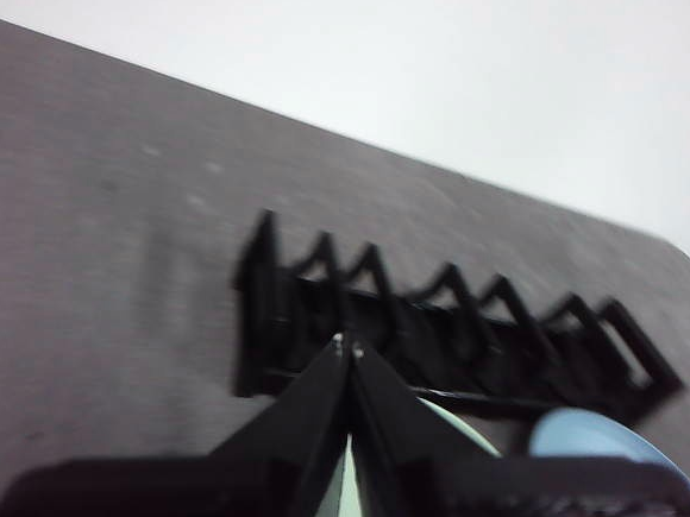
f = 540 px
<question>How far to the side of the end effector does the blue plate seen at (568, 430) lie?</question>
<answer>18.9 cm right to line up with the blue plate seen at (568, 430).</answer>
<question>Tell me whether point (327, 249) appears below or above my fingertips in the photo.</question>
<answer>In the photo, point (327, 249) is above the fingertips.</answer>
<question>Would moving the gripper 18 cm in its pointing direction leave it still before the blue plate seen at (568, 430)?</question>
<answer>yes</answer>
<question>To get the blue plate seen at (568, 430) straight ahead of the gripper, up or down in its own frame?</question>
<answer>For pointing at the blue plate seen at (568, 430), the required vertical shift in the gripper frame is down.</answer>
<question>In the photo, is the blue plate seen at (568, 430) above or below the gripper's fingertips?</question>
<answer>In the photo, the blue plate seen at (568, 430) is below the gripper's fingertips.</answer>
